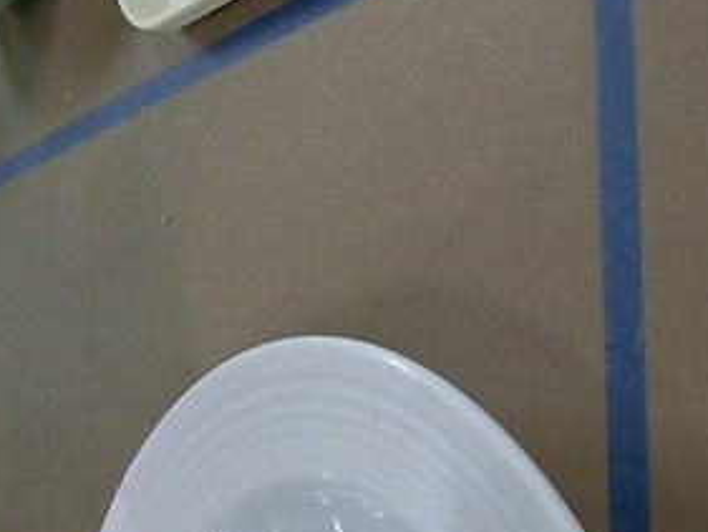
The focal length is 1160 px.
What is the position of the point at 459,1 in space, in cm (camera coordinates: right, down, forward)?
(2.5, -6.2, 27.0)

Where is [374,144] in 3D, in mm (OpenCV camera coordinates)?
(5, -30, 293)

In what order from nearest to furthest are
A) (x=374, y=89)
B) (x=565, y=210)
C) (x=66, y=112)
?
(x=565, y=210) < (x=374, y=89) < (x=66, y=112)

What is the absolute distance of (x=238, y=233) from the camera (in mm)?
344

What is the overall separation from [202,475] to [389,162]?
87mm

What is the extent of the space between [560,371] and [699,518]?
0.044 m

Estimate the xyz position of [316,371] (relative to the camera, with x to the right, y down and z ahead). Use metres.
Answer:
(-0.008, 0.022, 0.241)

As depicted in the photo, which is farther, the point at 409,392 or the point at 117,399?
the point at 117,399

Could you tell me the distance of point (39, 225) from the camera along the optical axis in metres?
0.470

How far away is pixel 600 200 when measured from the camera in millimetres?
227

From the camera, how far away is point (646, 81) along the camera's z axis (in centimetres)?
22.0

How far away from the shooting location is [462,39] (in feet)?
0.879

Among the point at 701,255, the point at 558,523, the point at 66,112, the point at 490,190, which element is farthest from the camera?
the point at 66,112

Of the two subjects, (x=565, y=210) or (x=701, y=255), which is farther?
(x=565, y=210)

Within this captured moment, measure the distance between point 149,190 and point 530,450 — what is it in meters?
0.198

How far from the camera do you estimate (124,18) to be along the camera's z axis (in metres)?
0.423

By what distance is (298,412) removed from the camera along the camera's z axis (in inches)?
9.76

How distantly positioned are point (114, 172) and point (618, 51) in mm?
232

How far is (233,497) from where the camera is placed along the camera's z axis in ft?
0.894

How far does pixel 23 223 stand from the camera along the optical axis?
0.483 m

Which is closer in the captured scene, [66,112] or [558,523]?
[558,523]

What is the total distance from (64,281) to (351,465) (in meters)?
0.237
